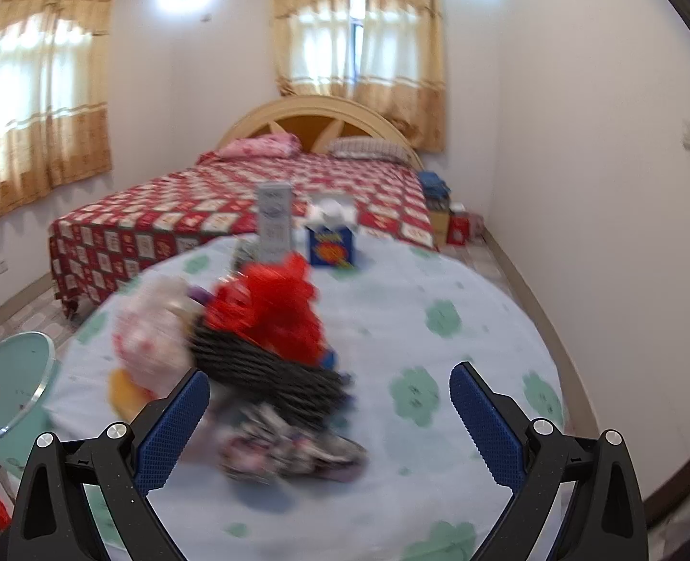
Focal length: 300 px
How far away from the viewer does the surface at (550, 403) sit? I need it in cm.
About 22 cm
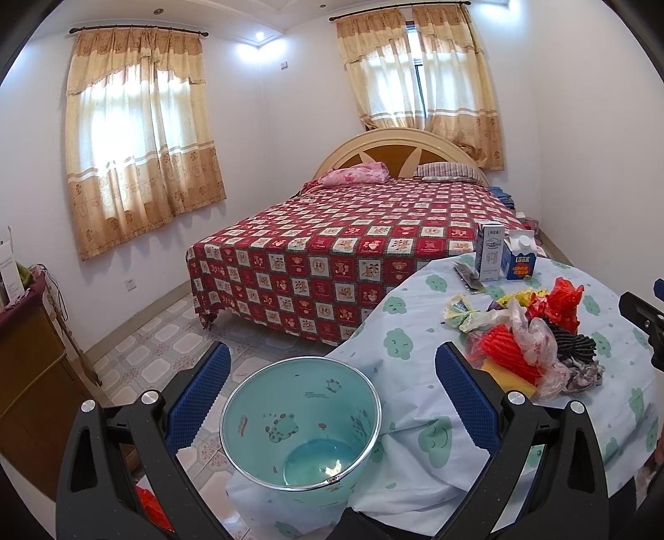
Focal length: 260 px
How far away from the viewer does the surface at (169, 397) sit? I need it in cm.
About 7 cm
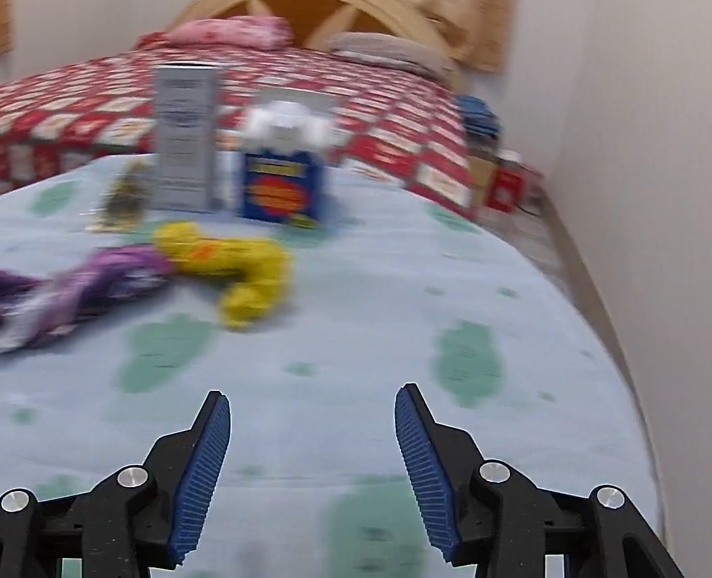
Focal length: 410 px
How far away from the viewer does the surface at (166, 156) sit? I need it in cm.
About 31 cm
